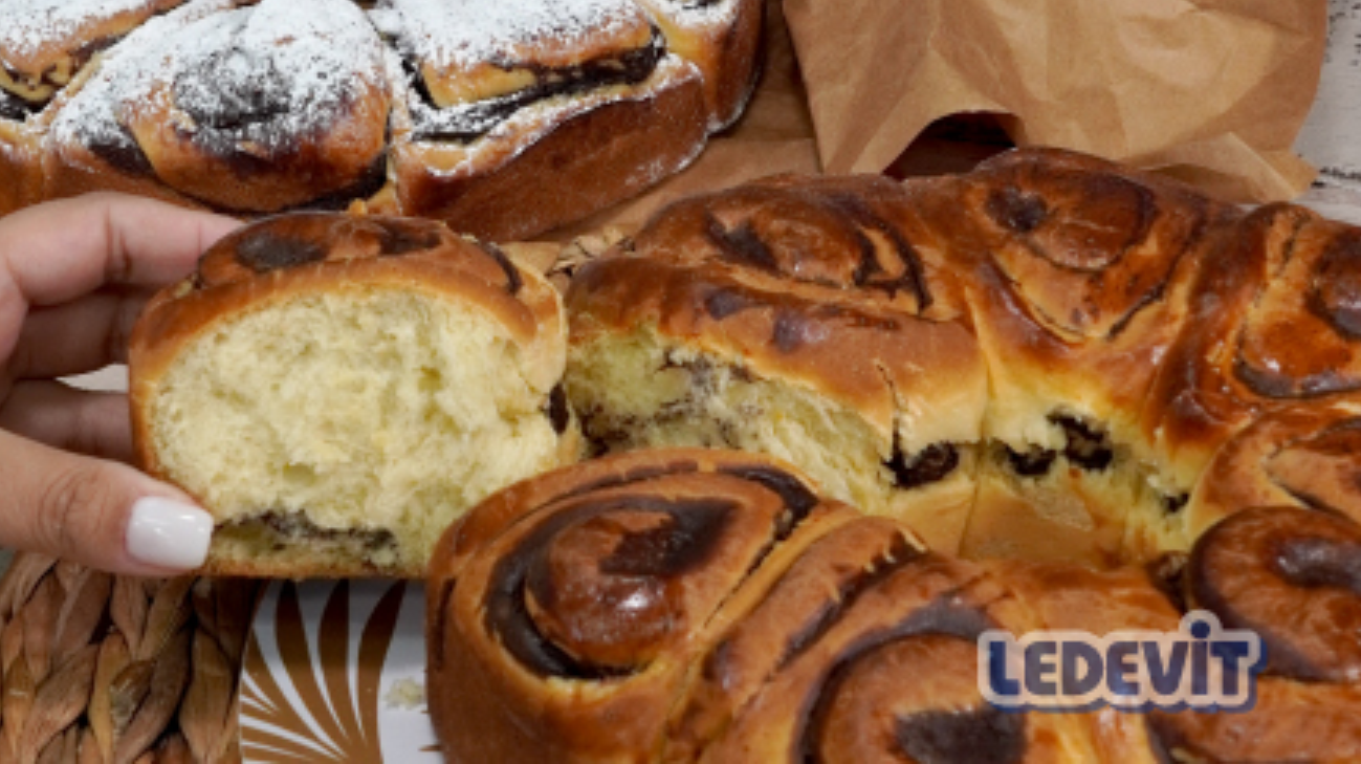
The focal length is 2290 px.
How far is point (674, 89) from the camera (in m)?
0.675
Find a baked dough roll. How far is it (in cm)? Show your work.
Location: (347, 391)
Endpoints: (136, 426), (564, 353)
Apparent size = sqrt((564 - 136)**2 + (426 - 353)**2) = 434 px
True size ~ 9.0 cm
Depth = focal length * true size / apparent size = 2290 * 9.0 / 434 = 47.5 cm
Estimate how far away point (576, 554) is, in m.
0.400
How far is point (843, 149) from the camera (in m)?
0.678
